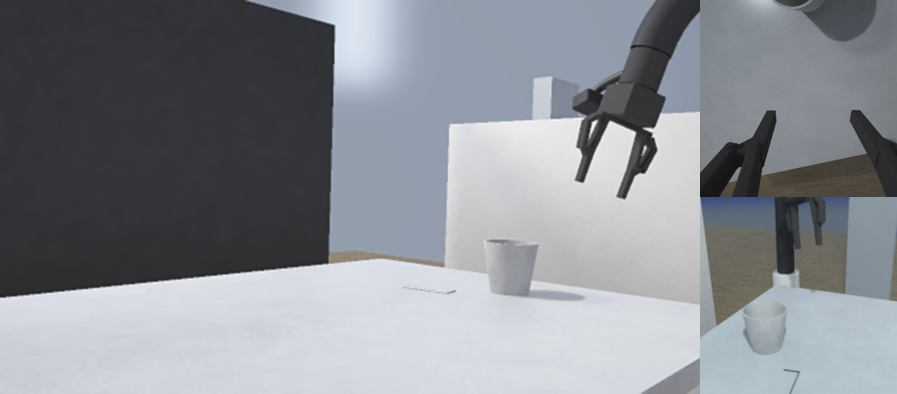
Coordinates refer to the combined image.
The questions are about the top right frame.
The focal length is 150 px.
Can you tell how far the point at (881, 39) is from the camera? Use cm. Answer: Maybe 24.7 centimeters.
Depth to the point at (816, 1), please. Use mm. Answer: Looks like 200 millimeters.
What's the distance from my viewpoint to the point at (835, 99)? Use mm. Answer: Maybe 304 millimeters.
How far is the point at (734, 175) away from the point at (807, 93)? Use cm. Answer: About 39.7 centimeters, straight-line.
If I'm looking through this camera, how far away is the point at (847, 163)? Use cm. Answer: 109.8 centimeters, roughly.
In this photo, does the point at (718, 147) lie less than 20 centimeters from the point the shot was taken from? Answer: no
